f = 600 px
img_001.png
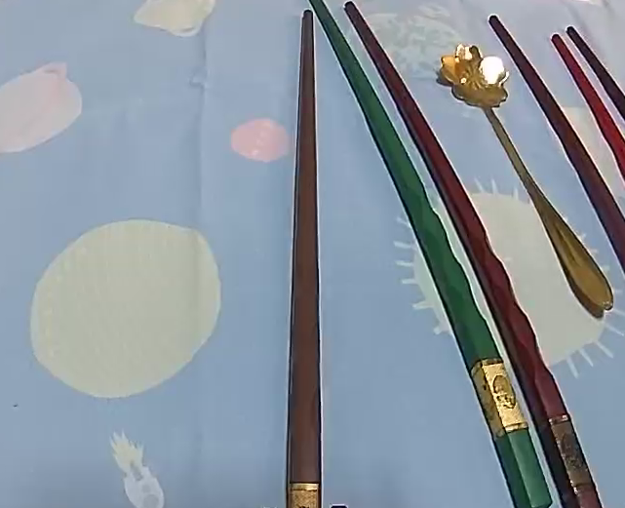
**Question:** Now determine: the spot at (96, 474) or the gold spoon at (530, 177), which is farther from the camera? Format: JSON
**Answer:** {"result": "gold spoon at (530, 177)"}

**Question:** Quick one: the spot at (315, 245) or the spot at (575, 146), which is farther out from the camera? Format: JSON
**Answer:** {"result": "spot at (575, 146)"}

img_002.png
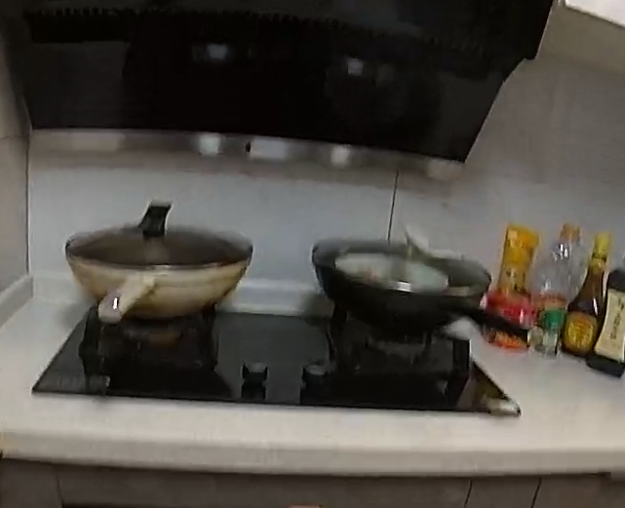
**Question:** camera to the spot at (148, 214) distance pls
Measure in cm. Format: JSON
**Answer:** {"result_cm": 96.1}

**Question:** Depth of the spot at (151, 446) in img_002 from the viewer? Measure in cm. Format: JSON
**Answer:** {"result_cm": 71.4}

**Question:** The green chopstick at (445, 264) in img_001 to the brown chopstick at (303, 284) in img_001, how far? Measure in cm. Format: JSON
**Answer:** {"result_cm": 4.0}

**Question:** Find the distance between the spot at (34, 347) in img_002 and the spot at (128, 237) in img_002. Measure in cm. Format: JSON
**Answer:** {"result_cm": 25.4}

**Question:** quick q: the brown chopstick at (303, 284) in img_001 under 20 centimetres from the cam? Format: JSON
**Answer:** {"result": true}

